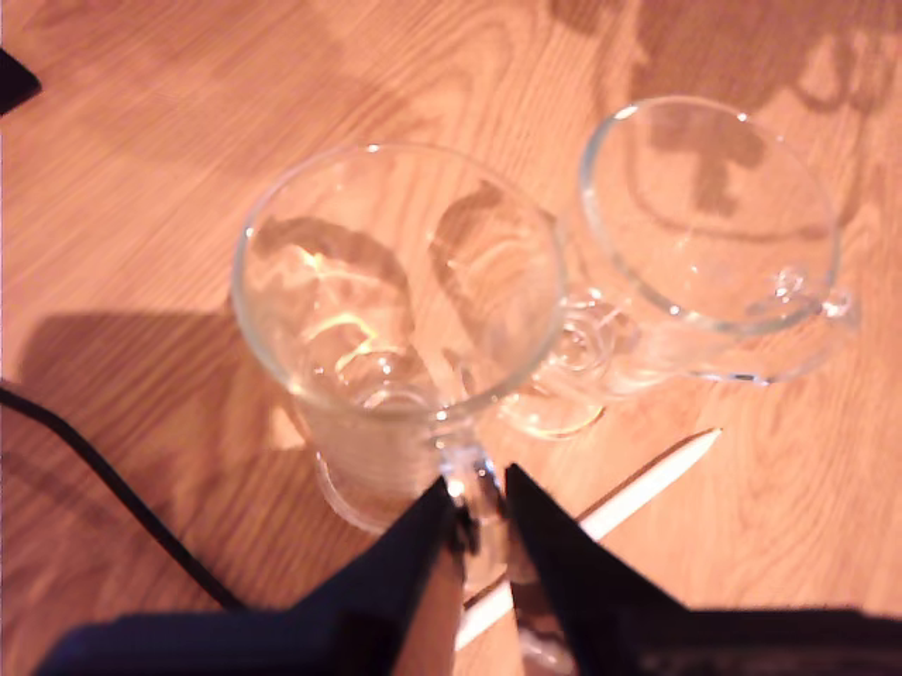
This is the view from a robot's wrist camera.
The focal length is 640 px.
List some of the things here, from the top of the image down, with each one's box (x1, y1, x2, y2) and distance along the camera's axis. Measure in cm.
- black plastic part: [0, 49, 41, 115], 24.2 cm
- white stylus pen: [455, 428, 722, 651], 24.1 cm

